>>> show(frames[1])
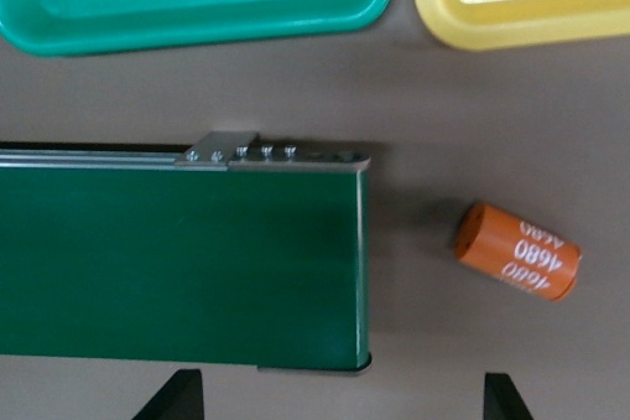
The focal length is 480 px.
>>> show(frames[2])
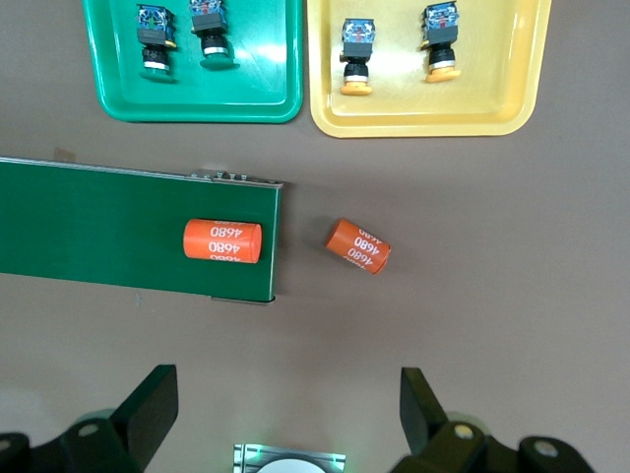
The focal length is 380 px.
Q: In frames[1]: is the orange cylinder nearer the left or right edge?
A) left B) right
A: B
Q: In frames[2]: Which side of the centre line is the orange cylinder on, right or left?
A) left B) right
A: A
